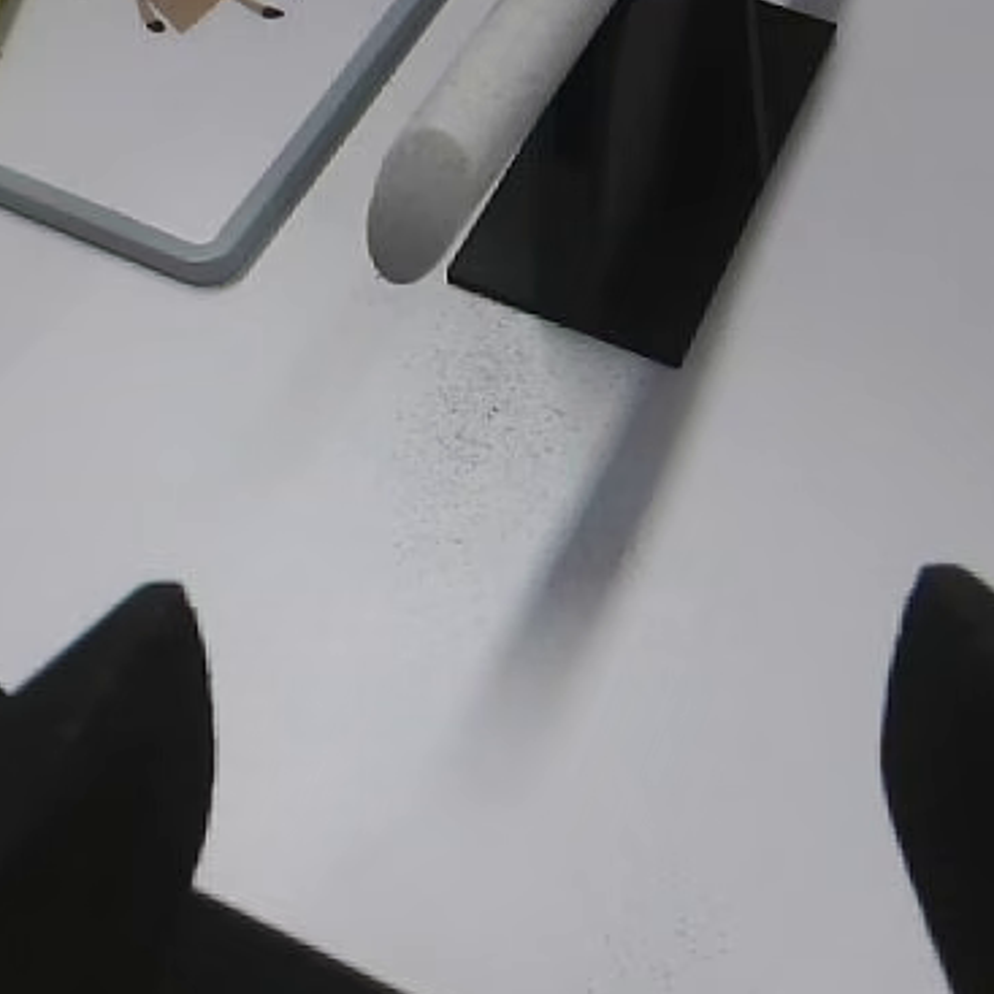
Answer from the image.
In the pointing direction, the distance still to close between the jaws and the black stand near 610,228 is 25.6 cm.
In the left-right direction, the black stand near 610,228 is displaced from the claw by 1.9 cm right.
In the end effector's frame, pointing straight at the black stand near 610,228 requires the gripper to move down.
